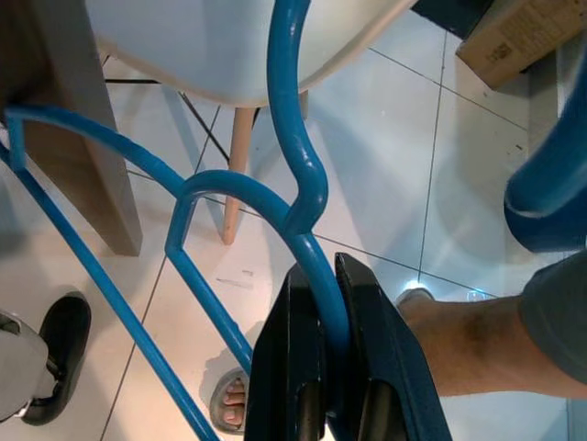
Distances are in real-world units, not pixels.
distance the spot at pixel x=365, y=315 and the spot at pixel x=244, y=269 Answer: 66.6 cm
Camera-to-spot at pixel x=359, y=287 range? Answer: 8.0 cm
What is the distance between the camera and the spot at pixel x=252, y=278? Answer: 72.8 cm
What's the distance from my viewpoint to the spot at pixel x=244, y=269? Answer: 72.6 cm
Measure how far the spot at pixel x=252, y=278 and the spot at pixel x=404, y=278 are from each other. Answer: 35.5 cm
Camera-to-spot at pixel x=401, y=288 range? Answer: 84.1 cm
